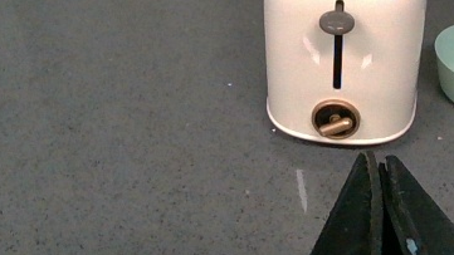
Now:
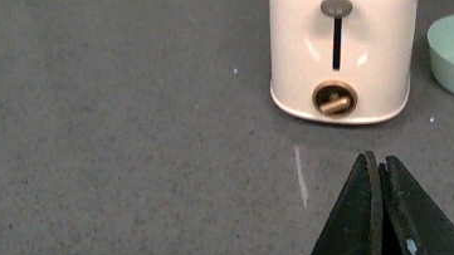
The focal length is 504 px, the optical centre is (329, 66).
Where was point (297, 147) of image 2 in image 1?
[295, 171]
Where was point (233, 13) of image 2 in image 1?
[228, 20]
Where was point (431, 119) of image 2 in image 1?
[440, 138]
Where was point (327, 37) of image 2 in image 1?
[327, 53]
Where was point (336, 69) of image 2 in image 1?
[337, 88]
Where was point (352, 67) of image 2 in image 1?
[354, 85]
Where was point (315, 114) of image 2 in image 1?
[314, 136]
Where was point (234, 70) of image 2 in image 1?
[228, 84]
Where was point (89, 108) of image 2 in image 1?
[73, 127]
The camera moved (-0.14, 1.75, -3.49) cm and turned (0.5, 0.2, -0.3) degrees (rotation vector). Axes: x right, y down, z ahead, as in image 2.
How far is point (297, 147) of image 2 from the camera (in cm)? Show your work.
Same point in image 1: (295, 171)
Lens distortion: small
Without the rotation = (295, 171) rotated by (-0.5, -0.2, 0.3) degrees = (293, 175)
Parallax in y = 175 - 147 = 28 px
Pixels from centre = 175 - 66 = 109 px
Depth = (focal length × move down - pixels from centre × move ahead) / parallax = (504 × 1.75 - 109 × (-3.49)) / 28 = (882 - (-380.41)) / 28 = 1262.41 / 28 = 45.1 cm
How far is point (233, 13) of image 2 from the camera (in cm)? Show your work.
Same point in image 1: (228, 20)
Lens distortion: small
Without the rotation = (228, 20) rotated by (-0.5, -0.2, 0.3) degrees = (226, 24)
Parallax in y = 24 - 13 = 11 px
Pixels from centre = 24 - 66 = -42 px
Depth = (focal length × move down - pixels from centre × move ahead) / parallax = (504 × 1.75 - (-42) × (-3.49)) / 11 = (882 - 146.58) / 11 = 735.42 / 11 = 66.9 cm
